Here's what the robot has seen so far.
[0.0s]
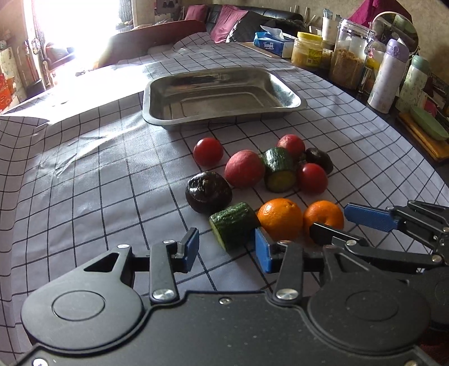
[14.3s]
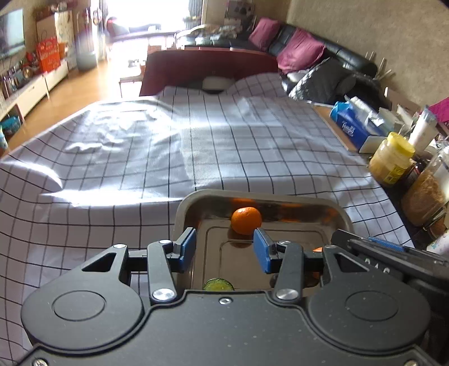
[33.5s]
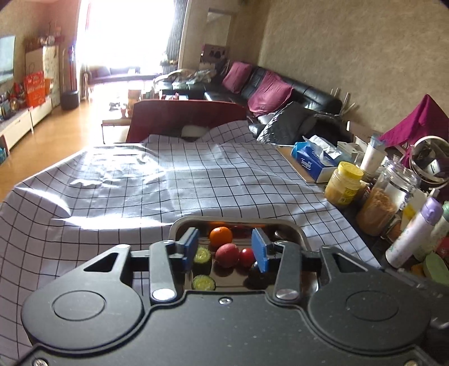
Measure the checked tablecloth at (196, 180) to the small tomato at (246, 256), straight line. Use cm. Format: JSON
{"value_cm": 23.3}

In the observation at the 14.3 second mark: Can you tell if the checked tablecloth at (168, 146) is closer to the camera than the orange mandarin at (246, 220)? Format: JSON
{"value": false}

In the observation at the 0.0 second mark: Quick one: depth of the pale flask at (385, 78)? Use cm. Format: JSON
{"value_cm": 33.4}

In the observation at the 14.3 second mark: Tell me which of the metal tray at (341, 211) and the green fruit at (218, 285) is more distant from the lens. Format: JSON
{"value": "metal tray"}

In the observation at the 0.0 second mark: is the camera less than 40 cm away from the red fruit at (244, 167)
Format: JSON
{"value": true}

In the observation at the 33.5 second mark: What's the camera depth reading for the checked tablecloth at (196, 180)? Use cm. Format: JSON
{"value_cm": 49.6}

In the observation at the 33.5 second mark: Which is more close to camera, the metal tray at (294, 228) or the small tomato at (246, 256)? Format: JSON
{"value": "small tomato"}

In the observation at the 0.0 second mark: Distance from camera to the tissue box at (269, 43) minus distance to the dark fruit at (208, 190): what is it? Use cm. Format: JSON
{"value_cm": 38.2}

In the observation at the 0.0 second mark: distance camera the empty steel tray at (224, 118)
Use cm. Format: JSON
{"value_cm": 28.1}

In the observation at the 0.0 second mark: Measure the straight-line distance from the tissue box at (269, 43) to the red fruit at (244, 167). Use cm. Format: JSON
{"value_cm": 59.6}

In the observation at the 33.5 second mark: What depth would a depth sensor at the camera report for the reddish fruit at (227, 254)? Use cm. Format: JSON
{"value_cm": 32.3}

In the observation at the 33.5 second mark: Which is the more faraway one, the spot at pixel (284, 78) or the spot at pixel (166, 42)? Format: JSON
{"value": "spot at pixel (166, 42)"}

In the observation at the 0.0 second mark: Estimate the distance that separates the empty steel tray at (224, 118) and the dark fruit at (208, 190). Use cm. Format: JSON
{"value_cm": 13.4}

